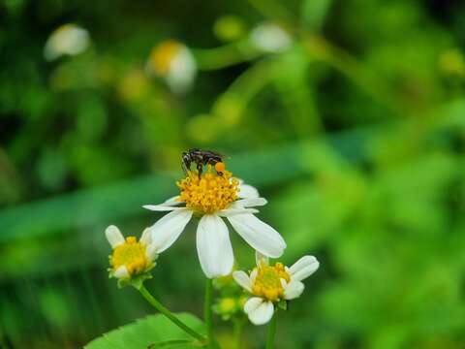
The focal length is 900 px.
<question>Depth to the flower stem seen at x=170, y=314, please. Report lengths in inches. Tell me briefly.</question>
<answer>The camera is 4.7 in from the flower stem seen at x=170, y=314.</answer>
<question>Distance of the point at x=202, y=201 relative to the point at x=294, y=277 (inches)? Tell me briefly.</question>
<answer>0.8 in or so.</answer>
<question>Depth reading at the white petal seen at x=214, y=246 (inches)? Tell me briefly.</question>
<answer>Approximately 4.9 in.</answer>
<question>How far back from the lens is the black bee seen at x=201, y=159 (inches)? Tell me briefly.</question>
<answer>5.6 in, roughly.</answer>
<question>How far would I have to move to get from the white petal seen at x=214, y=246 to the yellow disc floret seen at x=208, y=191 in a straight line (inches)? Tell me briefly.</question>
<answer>I get 0.5 in.</answer>
